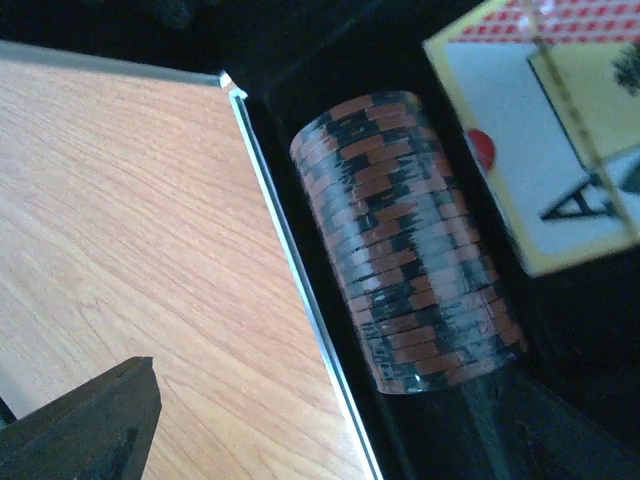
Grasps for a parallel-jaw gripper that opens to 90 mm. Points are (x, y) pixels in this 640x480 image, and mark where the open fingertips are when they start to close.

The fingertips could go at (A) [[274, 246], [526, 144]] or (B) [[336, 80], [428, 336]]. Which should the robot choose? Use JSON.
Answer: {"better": "A", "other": "finger_hits_object"}

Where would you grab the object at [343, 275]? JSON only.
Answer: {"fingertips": [[326, 98], [475, 396]]}

